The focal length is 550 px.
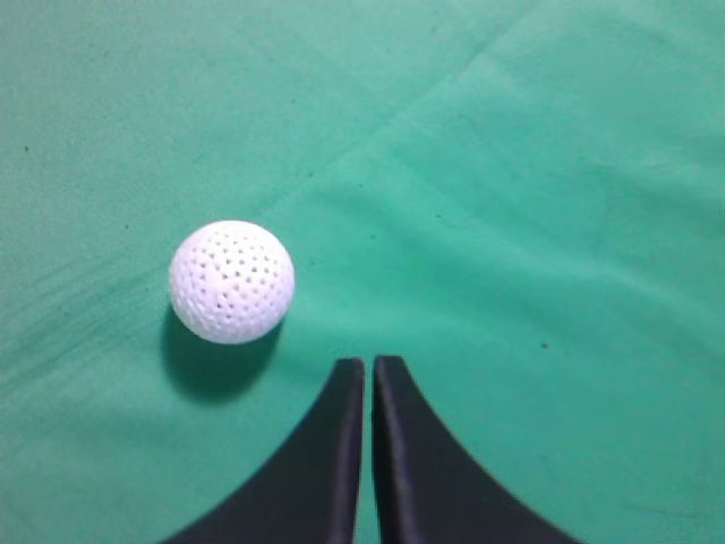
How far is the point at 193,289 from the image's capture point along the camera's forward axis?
0.159m

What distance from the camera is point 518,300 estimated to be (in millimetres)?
189

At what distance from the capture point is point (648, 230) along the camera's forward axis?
192 mm

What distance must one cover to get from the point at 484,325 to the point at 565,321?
0.091ft

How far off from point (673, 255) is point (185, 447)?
17.6 cm

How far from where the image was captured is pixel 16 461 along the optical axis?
0.180 m

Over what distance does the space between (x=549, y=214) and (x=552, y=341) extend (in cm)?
4.3

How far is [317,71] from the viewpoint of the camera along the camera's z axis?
0.187 m

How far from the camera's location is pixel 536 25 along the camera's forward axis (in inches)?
7.53

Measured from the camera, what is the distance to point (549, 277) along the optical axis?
190mm

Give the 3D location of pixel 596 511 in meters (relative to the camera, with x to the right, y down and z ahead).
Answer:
(0.078, 0.086, 0.189)

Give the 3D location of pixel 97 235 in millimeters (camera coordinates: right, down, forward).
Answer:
(-86, -7, 181)

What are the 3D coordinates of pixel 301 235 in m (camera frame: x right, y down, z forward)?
(-0.021, -0.007, 0.184)

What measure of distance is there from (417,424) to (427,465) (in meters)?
0.011

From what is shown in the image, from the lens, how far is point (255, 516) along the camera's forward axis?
64 mm

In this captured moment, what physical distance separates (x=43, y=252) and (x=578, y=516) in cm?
19.6

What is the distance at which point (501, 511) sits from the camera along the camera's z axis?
0.067 m

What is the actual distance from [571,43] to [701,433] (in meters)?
0.140
